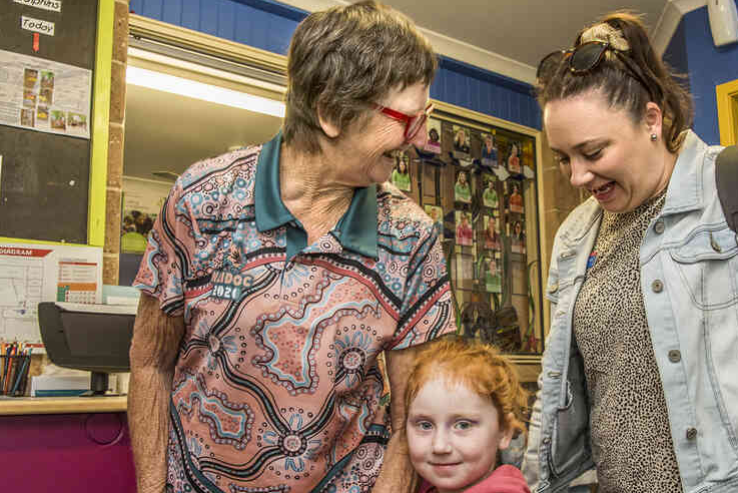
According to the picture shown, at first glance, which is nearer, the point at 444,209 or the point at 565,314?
the point at 565,314

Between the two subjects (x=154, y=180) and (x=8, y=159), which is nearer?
(x=8, y=159)

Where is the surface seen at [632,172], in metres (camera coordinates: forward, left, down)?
(1.33, -0.49, -0.14)

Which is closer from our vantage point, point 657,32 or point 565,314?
point 565,314

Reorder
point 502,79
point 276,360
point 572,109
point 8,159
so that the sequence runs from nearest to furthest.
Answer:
point 276,360, point 572,109, point 8,159, point 502,79

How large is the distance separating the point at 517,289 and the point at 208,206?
3578 millimetres

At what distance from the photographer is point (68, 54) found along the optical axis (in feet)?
10.3

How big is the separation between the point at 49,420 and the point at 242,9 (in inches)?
95.7

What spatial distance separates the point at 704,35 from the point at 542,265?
5.29 feet

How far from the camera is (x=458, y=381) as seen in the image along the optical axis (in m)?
1.31

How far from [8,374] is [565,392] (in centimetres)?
186

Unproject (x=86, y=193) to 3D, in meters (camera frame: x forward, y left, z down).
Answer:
(3.10, 1.13, -0.21)

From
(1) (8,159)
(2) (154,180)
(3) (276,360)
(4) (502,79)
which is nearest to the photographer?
(3) (276,360)

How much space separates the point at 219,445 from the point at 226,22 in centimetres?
294

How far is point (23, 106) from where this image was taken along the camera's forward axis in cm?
303

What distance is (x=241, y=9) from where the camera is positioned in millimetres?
3722

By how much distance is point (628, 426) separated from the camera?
49.5 inches

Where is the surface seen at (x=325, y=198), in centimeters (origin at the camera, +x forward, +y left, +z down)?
(121, 7, -8)

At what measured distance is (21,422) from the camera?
1.85 m

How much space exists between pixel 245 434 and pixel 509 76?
3.95m

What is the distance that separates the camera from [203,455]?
43.7 inches

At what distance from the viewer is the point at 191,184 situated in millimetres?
1175

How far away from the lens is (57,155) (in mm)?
3070
